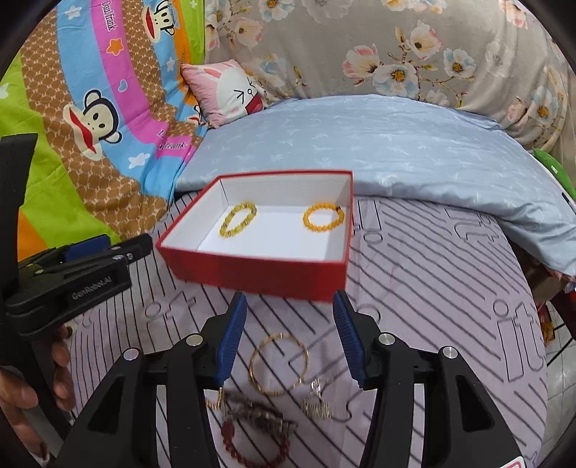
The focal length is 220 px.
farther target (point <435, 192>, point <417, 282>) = point <435, 192>
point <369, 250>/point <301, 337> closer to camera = point <301, 337>
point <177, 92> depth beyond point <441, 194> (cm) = 35.5
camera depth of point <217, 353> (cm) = 7.2
